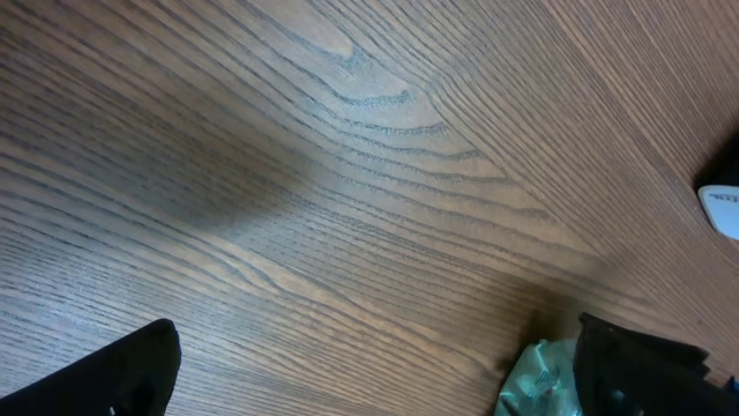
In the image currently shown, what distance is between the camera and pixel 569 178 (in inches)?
10.76

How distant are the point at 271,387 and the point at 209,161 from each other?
0.153 m

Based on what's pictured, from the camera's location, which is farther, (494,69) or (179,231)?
(494,69)

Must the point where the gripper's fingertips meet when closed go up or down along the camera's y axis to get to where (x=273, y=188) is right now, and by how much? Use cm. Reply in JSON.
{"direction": "up", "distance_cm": 4.5}

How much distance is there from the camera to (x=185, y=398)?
0.736 ft

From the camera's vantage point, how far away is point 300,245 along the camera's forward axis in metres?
0.217

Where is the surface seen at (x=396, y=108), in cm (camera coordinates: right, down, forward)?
(1.4, -5.7, 21.0)

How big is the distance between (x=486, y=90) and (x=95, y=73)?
0.654ft

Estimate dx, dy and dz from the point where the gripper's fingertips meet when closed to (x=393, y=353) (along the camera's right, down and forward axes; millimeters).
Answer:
(16, 70, 175)

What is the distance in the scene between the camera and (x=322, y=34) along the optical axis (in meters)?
0.184

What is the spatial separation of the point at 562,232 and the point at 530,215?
40 mm

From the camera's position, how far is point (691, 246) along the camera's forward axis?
1.179 feet

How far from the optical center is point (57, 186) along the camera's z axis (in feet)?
0.546

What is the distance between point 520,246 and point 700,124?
0.187 m

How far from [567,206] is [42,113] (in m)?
0.315

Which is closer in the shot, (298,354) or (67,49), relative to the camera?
(67,49)

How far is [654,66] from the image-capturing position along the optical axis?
10.47 inches

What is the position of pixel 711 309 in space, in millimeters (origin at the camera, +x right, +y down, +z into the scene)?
(379, 111, 414)

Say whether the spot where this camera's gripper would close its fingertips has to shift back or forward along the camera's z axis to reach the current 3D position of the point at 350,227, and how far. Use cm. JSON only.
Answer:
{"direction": "forward", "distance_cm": 12.9}

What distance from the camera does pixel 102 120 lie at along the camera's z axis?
16.4cm

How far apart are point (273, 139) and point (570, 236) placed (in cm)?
23.9

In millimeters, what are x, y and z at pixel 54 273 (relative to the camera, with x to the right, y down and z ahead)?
(-152, 31, 178)

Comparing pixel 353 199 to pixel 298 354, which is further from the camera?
pixel 298 354

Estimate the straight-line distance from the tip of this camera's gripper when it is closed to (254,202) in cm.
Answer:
12.7

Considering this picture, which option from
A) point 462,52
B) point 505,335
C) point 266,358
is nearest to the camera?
point 462,52

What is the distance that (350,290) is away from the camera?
24.0 cm

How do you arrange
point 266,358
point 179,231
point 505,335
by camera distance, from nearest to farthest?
point 179,231 < point 266,358 < point 505,335
